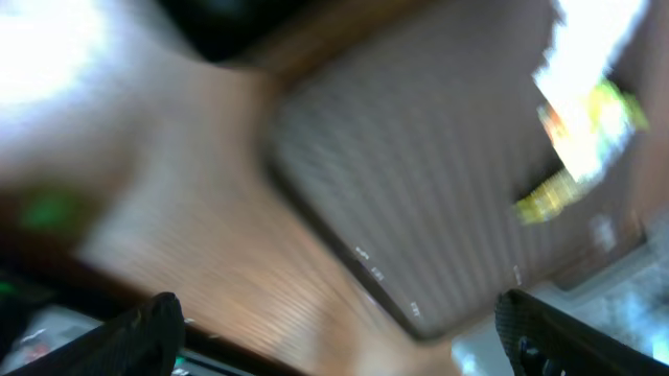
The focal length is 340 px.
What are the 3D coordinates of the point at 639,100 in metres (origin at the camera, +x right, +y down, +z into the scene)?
(0.275, -0.080, 0.305)

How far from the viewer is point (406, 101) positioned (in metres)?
0.23

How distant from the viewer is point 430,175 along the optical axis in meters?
0.28

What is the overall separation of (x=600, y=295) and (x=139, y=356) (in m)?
0.57

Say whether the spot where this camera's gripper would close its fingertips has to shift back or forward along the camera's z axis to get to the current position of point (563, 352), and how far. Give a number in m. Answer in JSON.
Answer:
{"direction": "back", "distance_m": 0.029}

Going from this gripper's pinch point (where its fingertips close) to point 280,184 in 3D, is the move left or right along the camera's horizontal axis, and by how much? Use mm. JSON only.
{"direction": "left", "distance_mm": 39}

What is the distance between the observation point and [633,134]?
1.096ft

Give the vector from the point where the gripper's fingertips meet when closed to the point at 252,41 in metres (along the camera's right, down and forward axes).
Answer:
(-0.045, -0.114, 0.088)

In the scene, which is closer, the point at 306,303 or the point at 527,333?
the point at 527,333

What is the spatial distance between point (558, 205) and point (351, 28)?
30.4 centimetres

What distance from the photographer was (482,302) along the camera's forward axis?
449mm

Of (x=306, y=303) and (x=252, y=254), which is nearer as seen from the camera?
(x=252, y=254)

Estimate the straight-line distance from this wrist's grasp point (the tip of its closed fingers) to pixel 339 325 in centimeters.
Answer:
30.7

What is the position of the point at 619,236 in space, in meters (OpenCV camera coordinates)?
(0.390, 0.066, 0.463)

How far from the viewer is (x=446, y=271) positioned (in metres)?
0.38

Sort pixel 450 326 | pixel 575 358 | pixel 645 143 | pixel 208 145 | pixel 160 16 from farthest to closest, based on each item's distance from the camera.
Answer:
pixel 450 326 > pixel 645 143 > pixel 208 145 > pixel 160 16 > pixel 575 358

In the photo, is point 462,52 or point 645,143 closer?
point 462,52

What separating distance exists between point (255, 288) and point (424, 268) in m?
0.18

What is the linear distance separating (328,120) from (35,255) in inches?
8.32

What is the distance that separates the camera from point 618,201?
401 mm

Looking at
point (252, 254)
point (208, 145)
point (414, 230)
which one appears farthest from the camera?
point (414, 230)

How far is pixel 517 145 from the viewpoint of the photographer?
0.961 feet

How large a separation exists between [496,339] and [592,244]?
0.19 m

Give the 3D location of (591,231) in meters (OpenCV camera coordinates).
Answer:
(0.320, 0.054, 0.423)

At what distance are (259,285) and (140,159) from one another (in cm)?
15.1

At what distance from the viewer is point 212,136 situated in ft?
0.68

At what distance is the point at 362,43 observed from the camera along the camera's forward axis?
0.661 feet
